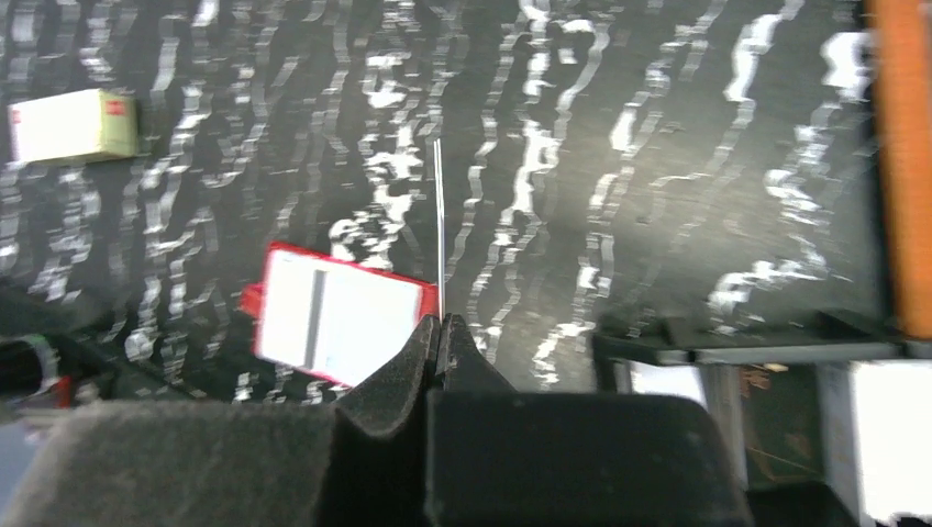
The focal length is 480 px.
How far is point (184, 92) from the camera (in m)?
0.43
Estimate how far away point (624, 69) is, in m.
0.31
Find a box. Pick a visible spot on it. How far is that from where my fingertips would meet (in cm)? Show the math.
Where the fingertips would meet: at (441, 324), depth ≈ 14.9 cm
Box: at (73, 126), depth ≈ 43.2 cm
Ahead = object depth - fingertip depth = 43.2 - 14.9 = 28.3 cm
Right of the fingertips ≈ -35.3 cm
Down from the fingertips ≈ -14.8 cm
Total distance = √(ahead² + right² + down²) = √(28.3² + (-35.3)² + (-14.8)²) = 47.6 cm
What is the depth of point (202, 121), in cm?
42.6
